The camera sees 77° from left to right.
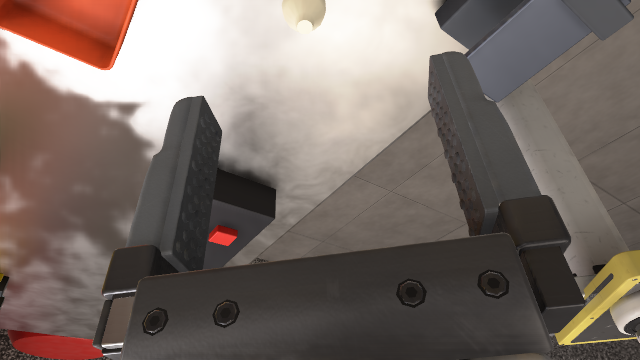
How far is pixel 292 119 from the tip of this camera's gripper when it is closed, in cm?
33.5

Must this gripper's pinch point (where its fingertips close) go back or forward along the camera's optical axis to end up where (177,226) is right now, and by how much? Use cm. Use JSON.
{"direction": "back", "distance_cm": 3.2}

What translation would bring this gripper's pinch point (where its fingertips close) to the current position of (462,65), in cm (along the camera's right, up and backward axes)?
(4.0, 0.5, 1.7)

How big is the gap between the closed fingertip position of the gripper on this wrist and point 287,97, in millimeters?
313

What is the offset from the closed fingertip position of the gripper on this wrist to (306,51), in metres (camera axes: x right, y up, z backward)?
(-0.012, 0.098, -0.261)

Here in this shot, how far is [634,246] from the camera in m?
2.657

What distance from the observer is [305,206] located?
0.601m

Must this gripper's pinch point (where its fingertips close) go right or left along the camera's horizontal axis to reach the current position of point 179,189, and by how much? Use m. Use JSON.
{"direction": "left", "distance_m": 0.035}

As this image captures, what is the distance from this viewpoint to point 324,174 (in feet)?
1.778

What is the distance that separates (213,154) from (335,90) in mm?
319

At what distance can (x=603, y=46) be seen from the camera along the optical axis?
1.399m

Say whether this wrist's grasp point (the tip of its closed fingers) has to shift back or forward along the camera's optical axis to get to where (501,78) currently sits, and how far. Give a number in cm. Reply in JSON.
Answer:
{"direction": "forward", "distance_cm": 19.6}

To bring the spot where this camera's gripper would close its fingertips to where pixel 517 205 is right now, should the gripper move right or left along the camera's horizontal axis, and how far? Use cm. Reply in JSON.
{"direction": "right", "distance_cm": 4.1}

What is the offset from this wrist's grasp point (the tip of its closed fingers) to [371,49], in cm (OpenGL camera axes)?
(5.1, 10.0, -26.3)

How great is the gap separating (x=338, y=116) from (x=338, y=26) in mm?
113

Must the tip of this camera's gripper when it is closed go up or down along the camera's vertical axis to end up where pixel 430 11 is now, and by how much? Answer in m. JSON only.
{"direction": "up", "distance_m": 0.125}

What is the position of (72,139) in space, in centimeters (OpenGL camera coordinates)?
(-28.9, 4.7, -46.8)

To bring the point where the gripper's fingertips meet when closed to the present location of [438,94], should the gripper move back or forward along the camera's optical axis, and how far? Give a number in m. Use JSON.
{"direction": "back", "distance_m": 0.018}

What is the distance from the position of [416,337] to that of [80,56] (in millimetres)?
379

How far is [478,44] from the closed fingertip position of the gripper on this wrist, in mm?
223
